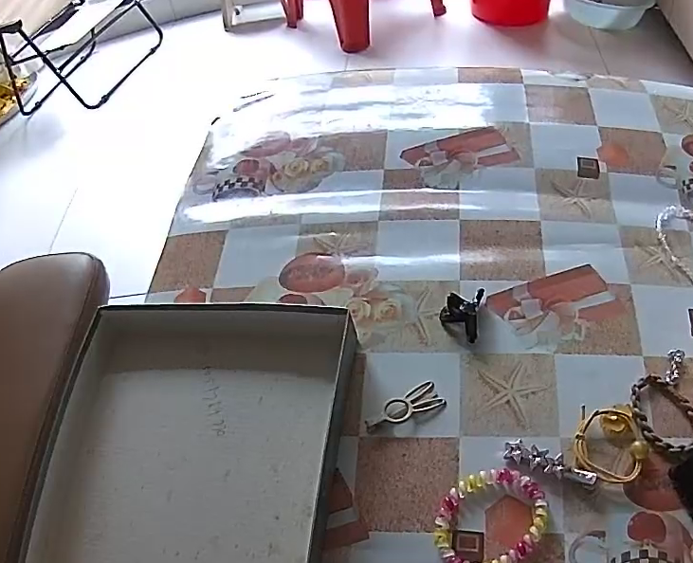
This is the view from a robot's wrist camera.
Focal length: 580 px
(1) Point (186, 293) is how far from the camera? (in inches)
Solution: Close to 18.8 inches.
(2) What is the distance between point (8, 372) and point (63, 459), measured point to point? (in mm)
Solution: 330 millimetres or so.
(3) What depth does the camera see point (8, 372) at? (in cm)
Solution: I'd say 63.1 centimetres.
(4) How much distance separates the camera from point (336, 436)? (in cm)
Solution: Its depth is about 36.4 centimetres.
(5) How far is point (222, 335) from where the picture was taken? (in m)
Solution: Approximately 0.435 metres.
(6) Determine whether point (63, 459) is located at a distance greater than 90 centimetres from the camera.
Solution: no
